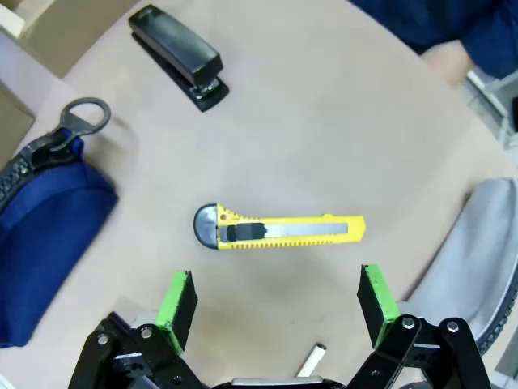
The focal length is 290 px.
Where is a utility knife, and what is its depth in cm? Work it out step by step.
Pixel: (279, 231)
Endpoints: (193, 226), (365, 226)
Apparent size = 365 - 193 = 172 px
Physical size ≈ 15.3 cm
Distance = focal length · physical size / apparent size = 290 · 15.3 / 172 = 25.8 cm
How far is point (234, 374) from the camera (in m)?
0.233
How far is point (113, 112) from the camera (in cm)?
24.4
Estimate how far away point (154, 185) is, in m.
0.242
